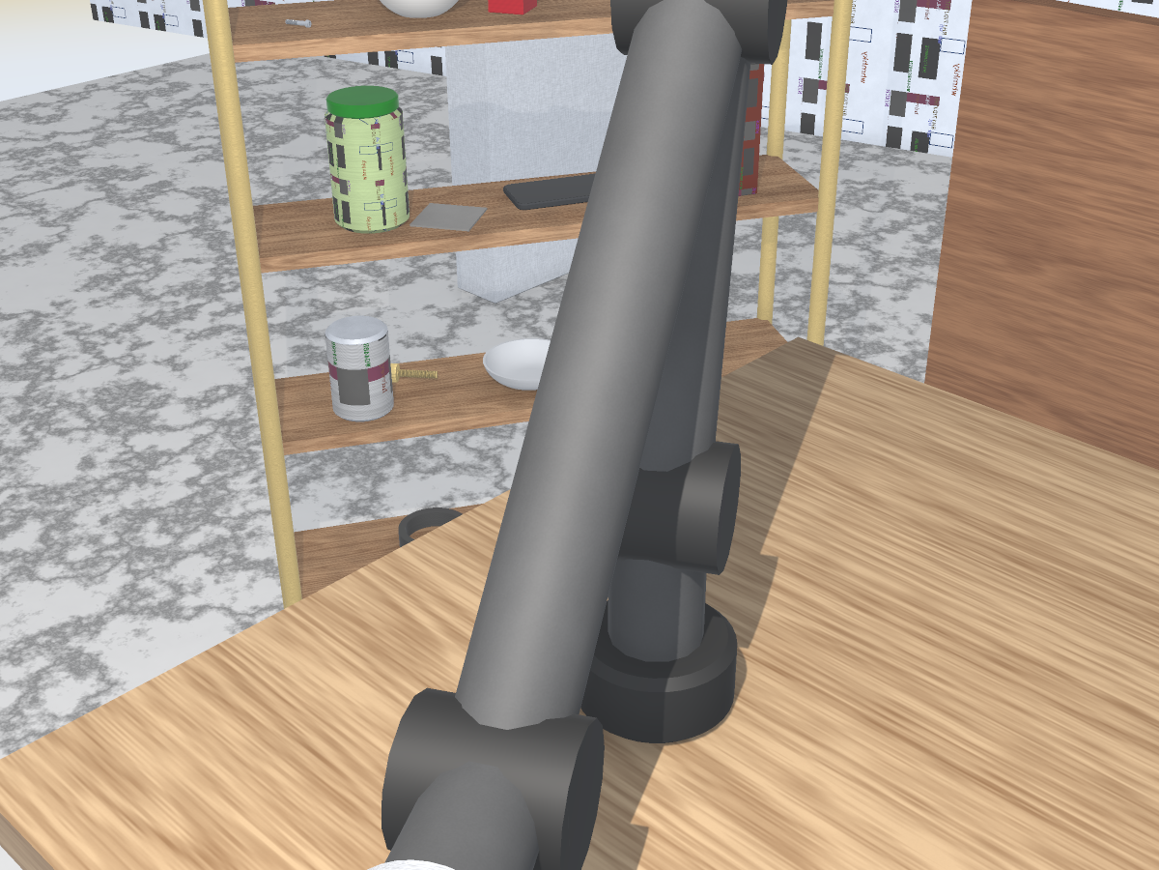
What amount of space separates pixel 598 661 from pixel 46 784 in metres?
0.232

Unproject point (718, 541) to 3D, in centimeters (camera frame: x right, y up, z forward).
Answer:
(5.4, -4.1, 56.3)

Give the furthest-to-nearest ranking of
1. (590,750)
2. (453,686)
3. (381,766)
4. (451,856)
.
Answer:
(453,686) > (381,766) > (590,750) > (451,856)

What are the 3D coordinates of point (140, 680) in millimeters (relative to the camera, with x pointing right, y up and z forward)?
(-631, -352, 2084)

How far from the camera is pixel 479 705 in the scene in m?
0.455

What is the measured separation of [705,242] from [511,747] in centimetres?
20.8

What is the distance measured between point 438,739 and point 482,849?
0.048 m

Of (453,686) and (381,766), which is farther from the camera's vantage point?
(453,686)

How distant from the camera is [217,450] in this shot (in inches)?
104.39

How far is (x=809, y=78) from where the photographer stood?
4140 mm

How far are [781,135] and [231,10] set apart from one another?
2.297ft

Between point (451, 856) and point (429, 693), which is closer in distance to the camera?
point (451, 856)

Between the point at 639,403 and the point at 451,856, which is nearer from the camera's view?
the point at 451,856

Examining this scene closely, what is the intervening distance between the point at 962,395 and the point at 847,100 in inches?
124.72

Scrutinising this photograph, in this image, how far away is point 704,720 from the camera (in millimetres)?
610

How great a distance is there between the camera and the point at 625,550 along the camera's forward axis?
0.576 meters

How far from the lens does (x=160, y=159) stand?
4.069 m

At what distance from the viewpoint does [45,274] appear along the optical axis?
132.55 inches

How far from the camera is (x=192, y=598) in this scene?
225.5cm

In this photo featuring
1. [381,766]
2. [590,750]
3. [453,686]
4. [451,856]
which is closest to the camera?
[451,856]

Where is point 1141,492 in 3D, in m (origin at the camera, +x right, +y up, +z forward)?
(0.304, -0.031, 0.784)

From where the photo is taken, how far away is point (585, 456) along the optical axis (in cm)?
47.4

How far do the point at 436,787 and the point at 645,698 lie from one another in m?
0.175
